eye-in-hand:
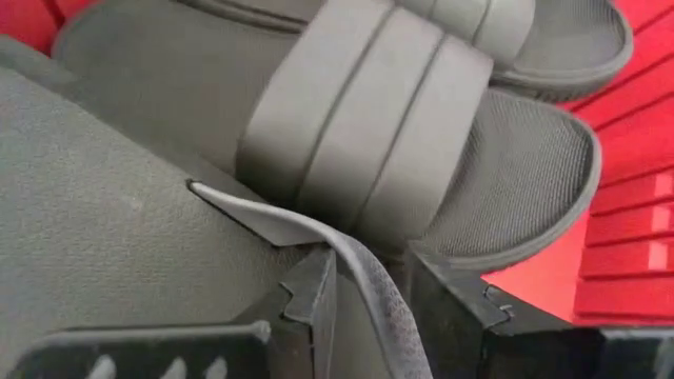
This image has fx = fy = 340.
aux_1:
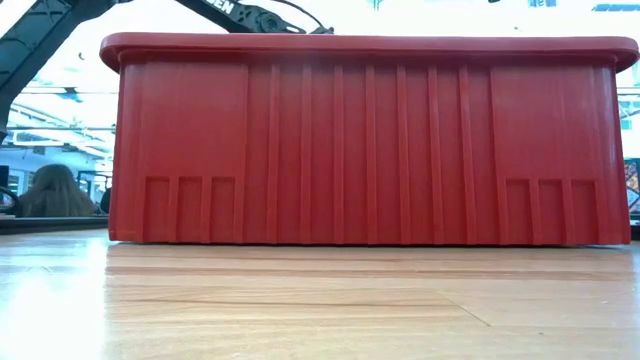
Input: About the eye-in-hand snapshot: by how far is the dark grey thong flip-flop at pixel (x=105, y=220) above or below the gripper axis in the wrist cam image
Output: up: 0.9 cm
